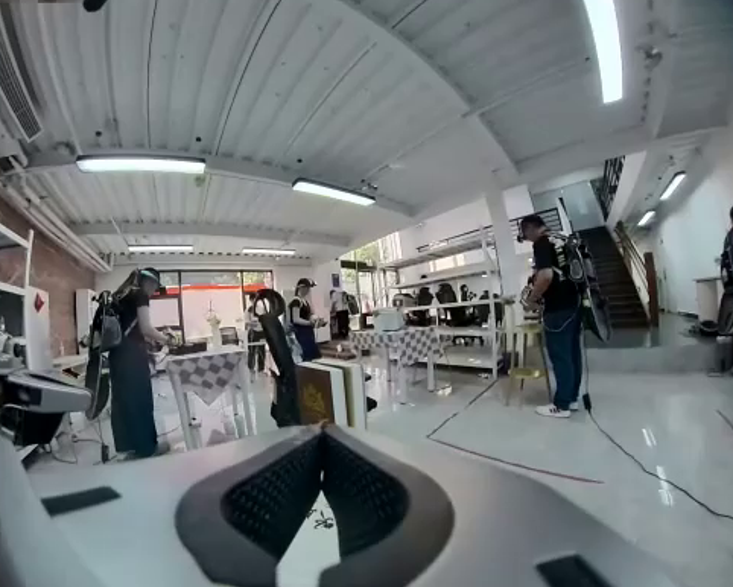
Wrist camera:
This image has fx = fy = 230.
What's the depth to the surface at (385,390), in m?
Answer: 2.863
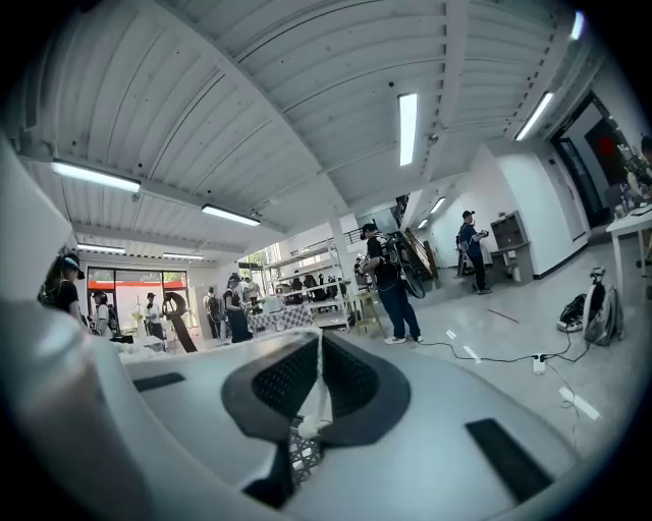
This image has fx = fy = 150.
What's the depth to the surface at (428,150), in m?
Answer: 2.259
